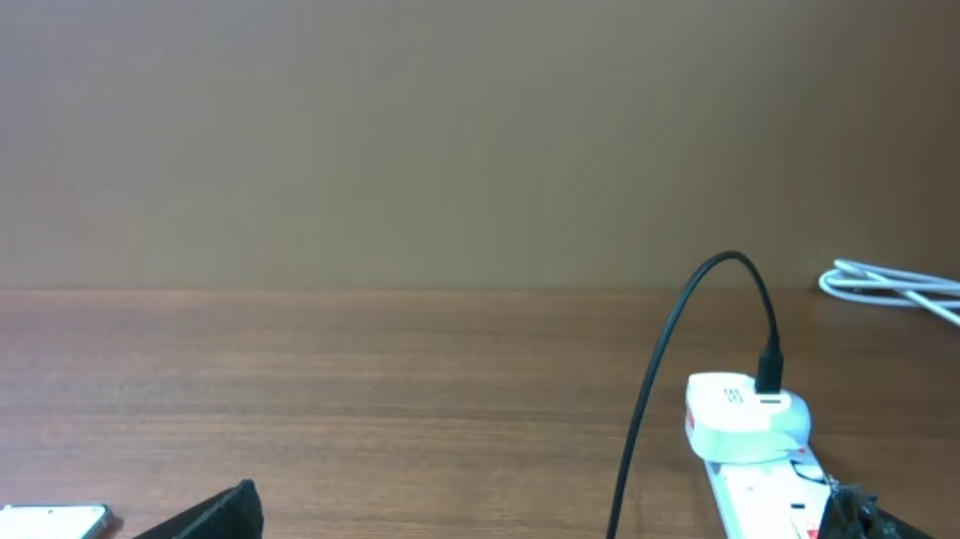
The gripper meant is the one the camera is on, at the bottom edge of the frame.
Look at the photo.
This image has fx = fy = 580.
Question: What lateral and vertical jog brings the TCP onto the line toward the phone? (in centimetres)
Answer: 27.7 cm to the left, 17.3 cm down.

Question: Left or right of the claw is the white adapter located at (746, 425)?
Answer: Right.

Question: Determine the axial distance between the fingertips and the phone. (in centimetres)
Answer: 15.7 cm.

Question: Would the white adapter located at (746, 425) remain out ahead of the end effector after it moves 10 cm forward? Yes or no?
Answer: Yes.

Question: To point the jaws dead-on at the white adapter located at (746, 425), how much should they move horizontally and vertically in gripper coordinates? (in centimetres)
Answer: 11.6 cm to the right, 12.8 cm down.

